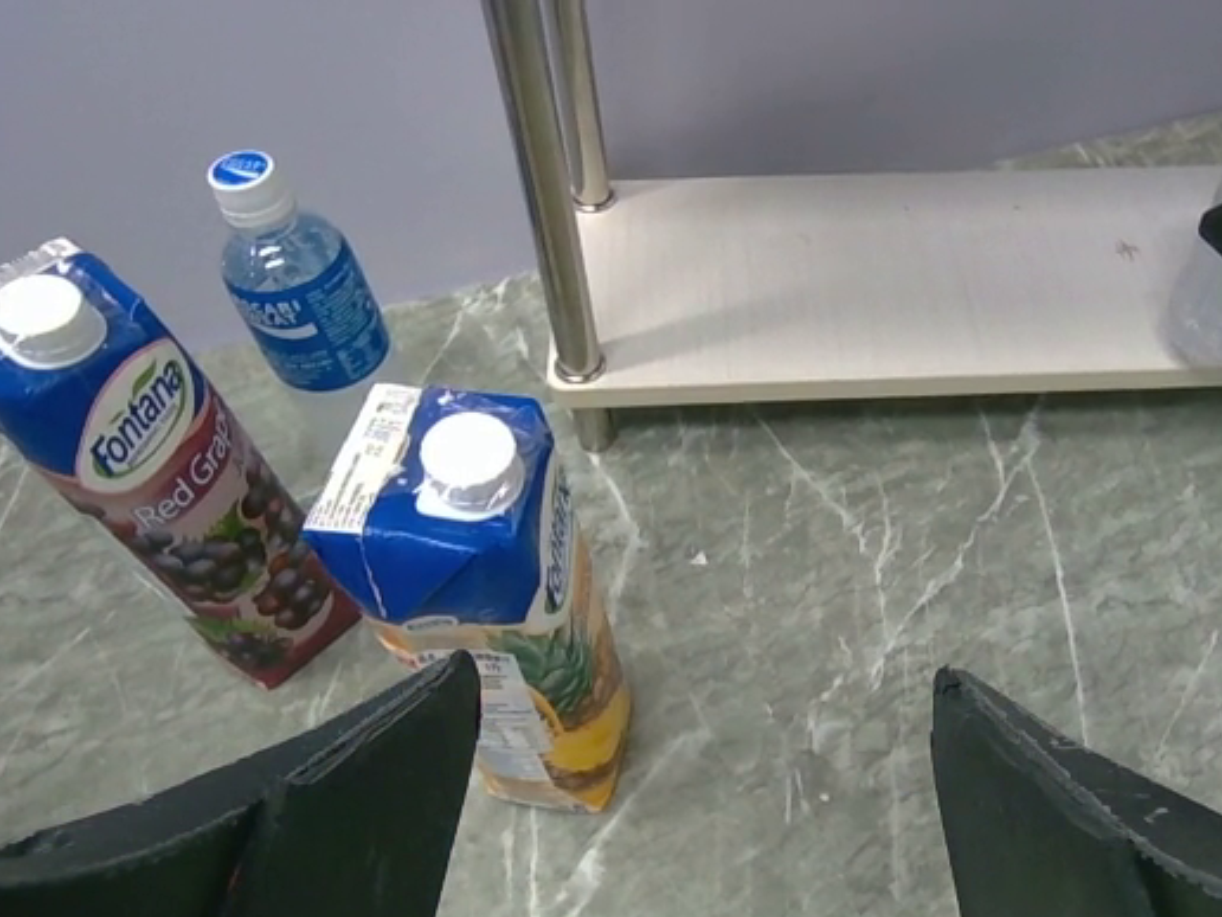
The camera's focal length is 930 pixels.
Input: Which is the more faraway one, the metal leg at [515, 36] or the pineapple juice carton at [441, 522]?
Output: the metal leg
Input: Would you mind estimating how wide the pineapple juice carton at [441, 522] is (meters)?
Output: 0.078m
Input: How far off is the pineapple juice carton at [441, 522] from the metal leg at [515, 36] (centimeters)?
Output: 22.6cm
